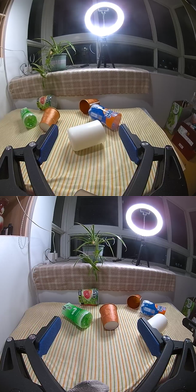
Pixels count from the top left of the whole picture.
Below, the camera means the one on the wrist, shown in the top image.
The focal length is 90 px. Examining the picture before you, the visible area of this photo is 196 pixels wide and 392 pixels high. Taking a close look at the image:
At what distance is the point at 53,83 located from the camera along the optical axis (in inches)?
17.72

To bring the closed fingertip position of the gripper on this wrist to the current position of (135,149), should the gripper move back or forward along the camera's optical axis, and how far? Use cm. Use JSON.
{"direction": "back", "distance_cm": 5.9}

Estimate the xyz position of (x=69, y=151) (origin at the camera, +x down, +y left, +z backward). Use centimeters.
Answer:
(15.5, 8.0, -22.6)

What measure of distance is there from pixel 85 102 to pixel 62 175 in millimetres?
321

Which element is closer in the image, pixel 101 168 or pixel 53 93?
pixel 101 168

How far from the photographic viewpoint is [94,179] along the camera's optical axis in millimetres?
151

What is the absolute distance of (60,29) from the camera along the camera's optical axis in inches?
36.55

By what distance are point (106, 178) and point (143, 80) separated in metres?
0.47

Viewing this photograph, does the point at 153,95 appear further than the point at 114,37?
No

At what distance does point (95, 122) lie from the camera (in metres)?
0.25

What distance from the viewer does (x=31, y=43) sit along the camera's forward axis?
648 millimetres

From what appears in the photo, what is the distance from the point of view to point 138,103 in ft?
1.71

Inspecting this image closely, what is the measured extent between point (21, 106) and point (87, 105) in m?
0.47

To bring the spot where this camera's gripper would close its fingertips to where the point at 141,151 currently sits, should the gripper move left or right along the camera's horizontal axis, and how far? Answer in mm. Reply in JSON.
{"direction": "right", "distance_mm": 52}

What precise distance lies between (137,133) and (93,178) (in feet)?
0.70

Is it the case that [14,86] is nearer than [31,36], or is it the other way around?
[14,86]

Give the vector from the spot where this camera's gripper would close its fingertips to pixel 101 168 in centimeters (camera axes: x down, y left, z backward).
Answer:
(13.2, -2.5, -5.3)

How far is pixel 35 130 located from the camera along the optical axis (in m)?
0.29

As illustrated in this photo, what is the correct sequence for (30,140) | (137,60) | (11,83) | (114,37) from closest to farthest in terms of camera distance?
(30,140), (11,83), (114,37), (137,60)

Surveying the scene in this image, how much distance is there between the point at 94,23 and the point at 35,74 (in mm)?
976

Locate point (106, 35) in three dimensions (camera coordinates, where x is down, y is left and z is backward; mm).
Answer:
(-379, -63, -470)

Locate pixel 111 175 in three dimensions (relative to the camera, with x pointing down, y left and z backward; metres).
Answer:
(0.181, -0.036, -0.159)

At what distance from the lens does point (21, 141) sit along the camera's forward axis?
0.731 feet

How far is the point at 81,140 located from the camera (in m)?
0.21

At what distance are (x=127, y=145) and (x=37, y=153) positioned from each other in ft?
0.28

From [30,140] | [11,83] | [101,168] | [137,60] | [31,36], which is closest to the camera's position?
[101,168]

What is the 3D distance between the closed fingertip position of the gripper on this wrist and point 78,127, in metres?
0.12
